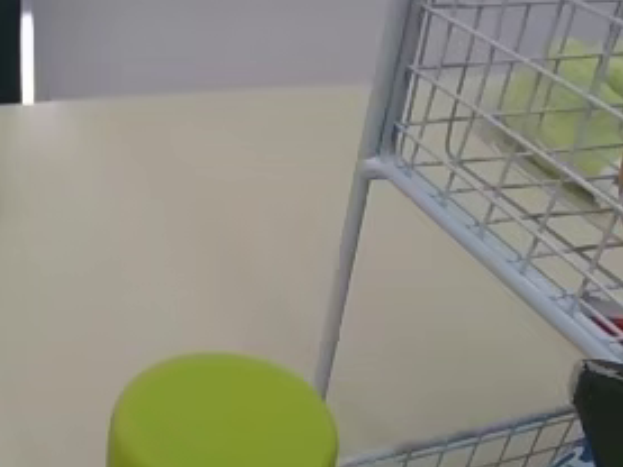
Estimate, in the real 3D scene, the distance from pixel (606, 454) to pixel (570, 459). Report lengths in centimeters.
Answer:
13.6 cm
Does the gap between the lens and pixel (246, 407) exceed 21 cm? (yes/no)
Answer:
No
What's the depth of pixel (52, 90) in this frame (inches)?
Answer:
29.3 in
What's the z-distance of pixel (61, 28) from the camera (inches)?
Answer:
28.4 in
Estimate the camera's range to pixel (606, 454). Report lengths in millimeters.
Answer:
97 mm
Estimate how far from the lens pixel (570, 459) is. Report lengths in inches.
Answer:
8.9 in
